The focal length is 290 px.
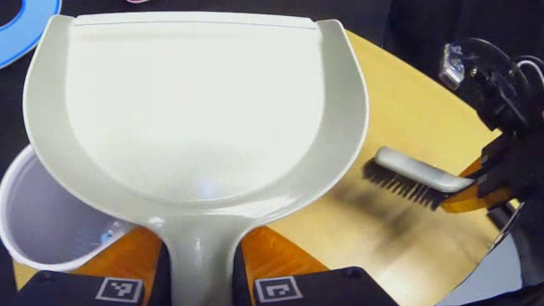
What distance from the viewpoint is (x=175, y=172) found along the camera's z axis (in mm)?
142

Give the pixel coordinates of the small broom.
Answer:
(417, 176)

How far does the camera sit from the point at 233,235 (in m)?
0.115

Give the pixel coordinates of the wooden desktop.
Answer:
[412, 107]

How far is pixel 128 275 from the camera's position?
0.276 ft

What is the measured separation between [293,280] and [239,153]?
87 millimetres

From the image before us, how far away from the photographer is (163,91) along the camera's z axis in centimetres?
13.9

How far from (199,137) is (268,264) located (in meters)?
0.081

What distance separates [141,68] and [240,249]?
11.4cm

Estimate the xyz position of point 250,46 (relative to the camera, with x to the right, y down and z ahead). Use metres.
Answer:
(-0.010, -0.069, 0.153)

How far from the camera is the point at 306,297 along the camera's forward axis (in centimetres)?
7.6

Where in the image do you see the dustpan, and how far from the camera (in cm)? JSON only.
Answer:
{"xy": [197, 117], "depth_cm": 14.5}

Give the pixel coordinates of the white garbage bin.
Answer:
[40, 223]

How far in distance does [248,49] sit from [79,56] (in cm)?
9.8

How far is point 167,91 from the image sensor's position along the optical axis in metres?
0.140

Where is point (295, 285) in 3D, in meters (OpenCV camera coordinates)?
(0.010, 0.047, 0.082)

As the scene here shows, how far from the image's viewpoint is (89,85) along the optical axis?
0.412 feet

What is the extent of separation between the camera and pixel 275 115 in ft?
0.524
